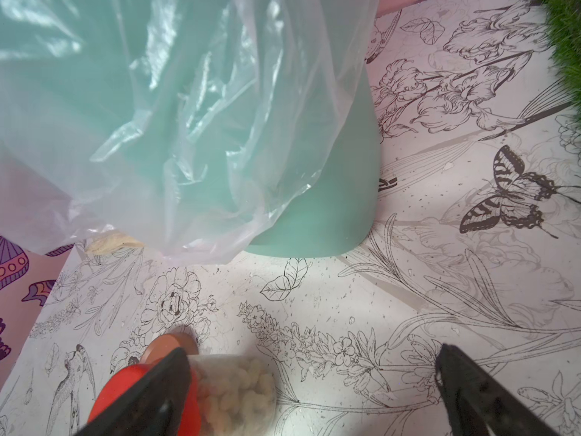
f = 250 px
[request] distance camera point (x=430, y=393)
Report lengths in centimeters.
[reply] 19.0
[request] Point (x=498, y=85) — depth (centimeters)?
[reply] 25.1
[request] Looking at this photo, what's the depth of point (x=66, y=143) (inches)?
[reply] 3.3
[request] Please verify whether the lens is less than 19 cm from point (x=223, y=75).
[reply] yes
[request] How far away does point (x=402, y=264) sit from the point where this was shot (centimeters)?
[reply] 23.4
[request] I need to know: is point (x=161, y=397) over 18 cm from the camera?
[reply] no
